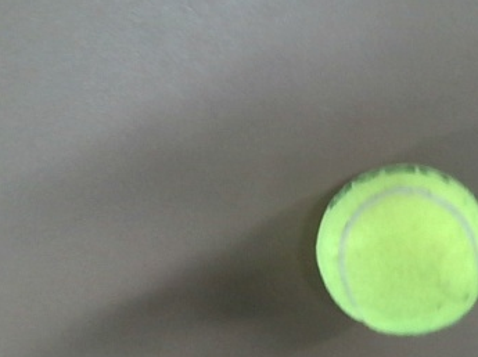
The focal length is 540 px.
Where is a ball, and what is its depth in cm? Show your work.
Position in the image: (403, 251)
Edges: (384, 167), (426, 334)
Apparent size = √((426 - 384)² + (334 - 167)²) = 172 px
True size ≈ 6.1 cm
Depth = focal length · true size / apparent size = 540 · 6.1 / 172 = 19.2 cm
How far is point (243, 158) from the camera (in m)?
0.220
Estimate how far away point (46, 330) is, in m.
0.235
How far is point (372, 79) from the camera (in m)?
0.213
